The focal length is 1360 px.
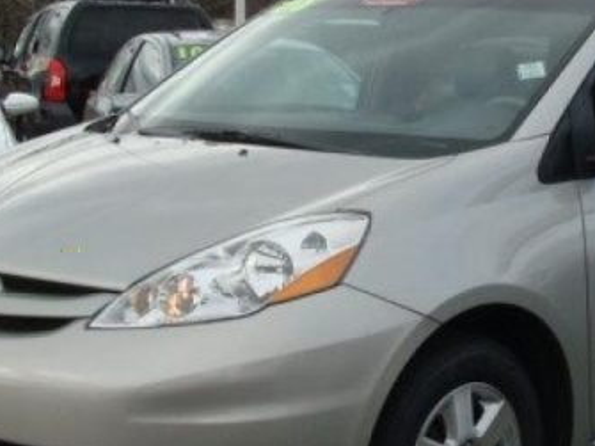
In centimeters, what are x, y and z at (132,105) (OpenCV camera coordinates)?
(-59, -42, 496)

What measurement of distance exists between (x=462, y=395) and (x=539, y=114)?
89 centimetres

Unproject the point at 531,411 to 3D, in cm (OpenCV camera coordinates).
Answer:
(65, 52, 376)

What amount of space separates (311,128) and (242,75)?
0.68 meters

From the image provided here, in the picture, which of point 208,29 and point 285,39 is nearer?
point 285,39

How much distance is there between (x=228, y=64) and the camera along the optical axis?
16.1 feet

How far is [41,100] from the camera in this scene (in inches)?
525

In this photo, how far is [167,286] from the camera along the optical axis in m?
3.36

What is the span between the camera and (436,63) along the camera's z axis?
432 centimetres

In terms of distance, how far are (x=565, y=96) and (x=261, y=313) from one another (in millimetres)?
1266

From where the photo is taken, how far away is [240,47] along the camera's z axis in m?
5.01

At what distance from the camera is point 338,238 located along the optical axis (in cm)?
345

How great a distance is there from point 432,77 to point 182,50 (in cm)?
653

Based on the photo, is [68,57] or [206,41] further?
[68,57]

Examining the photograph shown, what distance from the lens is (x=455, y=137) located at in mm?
3942

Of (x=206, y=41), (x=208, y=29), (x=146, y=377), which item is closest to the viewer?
(x=146, y=377)

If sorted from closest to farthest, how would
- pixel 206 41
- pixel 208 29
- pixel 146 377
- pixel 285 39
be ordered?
pixel 146 377 → pixel 285 39 → pixel 206 41 → pixel 208 29

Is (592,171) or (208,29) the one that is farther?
(208,29)

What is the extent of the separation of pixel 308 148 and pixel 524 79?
0.71 m

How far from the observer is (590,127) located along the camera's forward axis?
4.01 m

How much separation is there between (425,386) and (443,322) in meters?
0.17

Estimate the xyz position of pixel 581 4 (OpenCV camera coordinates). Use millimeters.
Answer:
(923, -710, 4350)

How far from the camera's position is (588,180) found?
3955 millimetres
